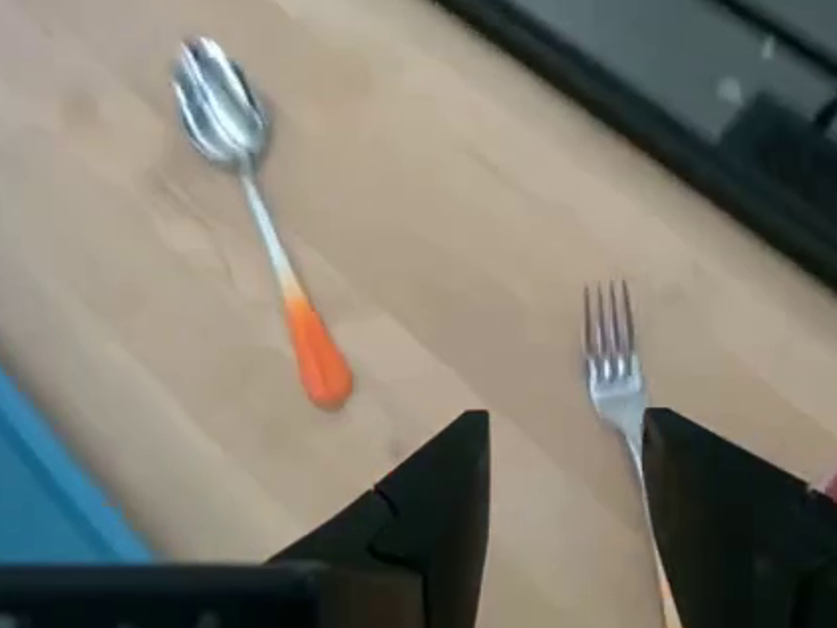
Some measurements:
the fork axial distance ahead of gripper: 177 millimetres
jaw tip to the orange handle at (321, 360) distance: 209 millimetres
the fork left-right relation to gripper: right
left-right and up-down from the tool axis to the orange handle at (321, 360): 95 millimetres left and 65 millimetres down
